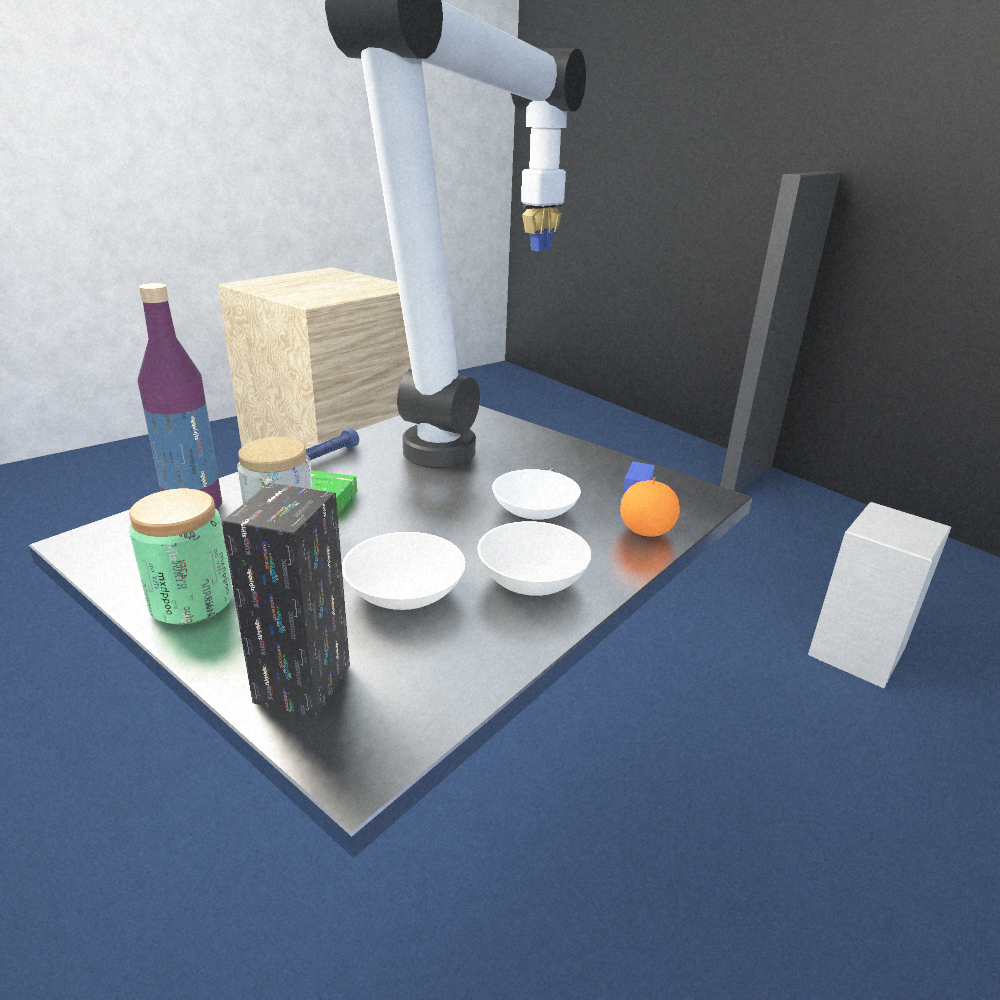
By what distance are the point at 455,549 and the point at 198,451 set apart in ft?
1.237

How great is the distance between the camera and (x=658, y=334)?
11.521 ft

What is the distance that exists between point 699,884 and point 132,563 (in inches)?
48.28

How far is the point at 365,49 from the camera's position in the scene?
823 mm

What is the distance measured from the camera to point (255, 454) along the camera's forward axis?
2.914ft

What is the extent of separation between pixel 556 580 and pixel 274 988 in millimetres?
980

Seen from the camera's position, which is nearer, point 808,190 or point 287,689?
point 287,689

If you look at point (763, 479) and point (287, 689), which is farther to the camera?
point (763, 479)

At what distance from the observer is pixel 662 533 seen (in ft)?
3.121

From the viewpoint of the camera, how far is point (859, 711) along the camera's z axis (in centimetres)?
187.1

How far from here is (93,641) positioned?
2009 mm

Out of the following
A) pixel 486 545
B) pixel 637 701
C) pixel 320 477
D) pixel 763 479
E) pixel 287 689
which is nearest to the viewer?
pixel 287 689

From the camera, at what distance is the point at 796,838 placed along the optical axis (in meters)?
1.527

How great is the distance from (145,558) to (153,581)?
2.7cm

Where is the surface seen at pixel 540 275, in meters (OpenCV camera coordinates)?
(0.230, -1.273, 4.046)

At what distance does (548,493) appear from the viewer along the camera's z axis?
105.5 centimetres

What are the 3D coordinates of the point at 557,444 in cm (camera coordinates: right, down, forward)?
(10.0, -9.6, 123.9)
